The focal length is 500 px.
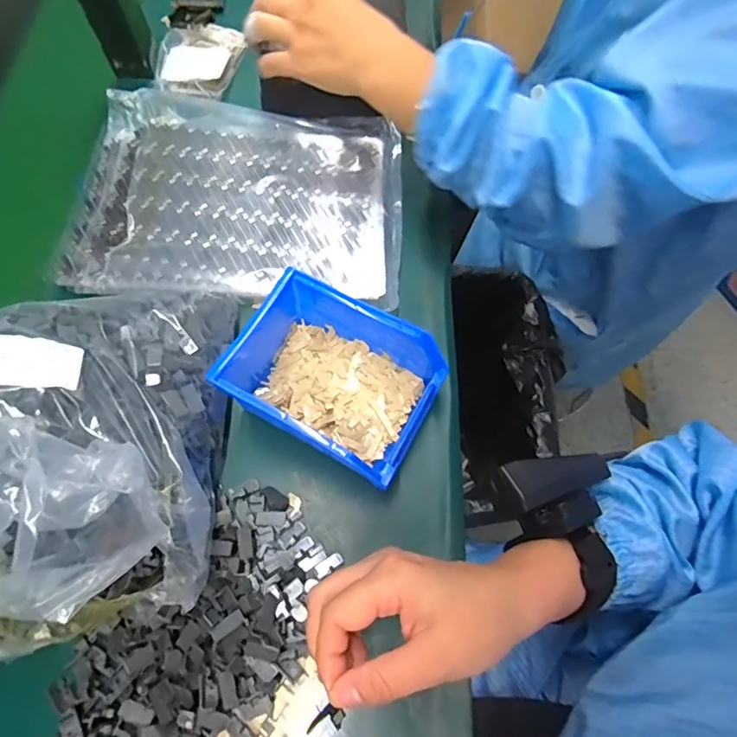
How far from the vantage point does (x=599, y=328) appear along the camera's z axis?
67.5 centimetres

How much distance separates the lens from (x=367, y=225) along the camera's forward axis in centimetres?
46.1

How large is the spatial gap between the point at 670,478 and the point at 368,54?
0.39 m

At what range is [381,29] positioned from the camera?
0.41 m

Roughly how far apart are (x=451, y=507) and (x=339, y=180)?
32.0 cm

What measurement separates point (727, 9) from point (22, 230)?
648 millimetres

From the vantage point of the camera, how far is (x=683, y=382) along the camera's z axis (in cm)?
125.1

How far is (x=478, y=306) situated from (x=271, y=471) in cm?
38.5

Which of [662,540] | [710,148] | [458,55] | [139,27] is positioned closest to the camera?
[662,540]

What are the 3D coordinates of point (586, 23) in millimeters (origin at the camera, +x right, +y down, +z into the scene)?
(222, -351, 508)

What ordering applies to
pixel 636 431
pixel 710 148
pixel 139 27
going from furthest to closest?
pixel 636 431 > pixel 139 27 > pixel 710 148

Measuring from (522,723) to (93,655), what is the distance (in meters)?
0.31

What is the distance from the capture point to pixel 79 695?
30.8cm

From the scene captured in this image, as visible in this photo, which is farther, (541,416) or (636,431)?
(636,431)

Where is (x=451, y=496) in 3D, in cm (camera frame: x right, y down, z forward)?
(6.2, 9.5, 36.8)

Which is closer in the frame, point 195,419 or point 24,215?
point 195,419

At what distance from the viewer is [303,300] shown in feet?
1.28

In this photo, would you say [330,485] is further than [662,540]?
Yes

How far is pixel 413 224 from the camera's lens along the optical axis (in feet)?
1.54

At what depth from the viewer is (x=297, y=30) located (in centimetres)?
41.9

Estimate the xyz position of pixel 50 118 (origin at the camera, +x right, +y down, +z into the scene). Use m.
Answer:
(-0.362, -0.285, 0.567)

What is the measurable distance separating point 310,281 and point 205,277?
0.12 metres

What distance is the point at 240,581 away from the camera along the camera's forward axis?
13.29 inches
